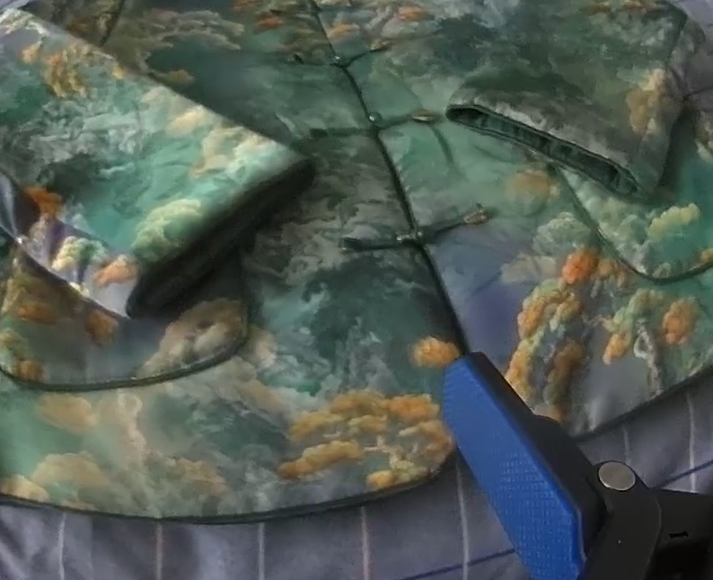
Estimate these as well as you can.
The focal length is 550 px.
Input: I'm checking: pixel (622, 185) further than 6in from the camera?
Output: Yes.
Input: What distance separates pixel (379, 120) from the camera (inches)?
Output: That's 13.7in.
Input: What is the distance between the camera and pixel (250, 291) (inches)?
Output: That's 10.8in.
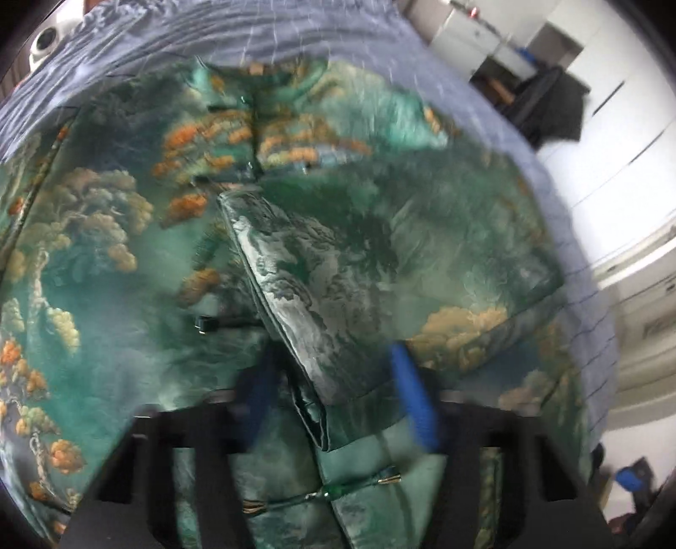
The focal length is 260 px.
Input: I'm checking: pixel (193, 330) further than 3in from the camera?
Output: Yes.
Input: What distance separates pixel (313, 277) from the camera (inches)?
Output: That's 4.4in.
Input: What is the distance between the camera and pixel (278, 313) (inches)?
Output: That's 3.9in.
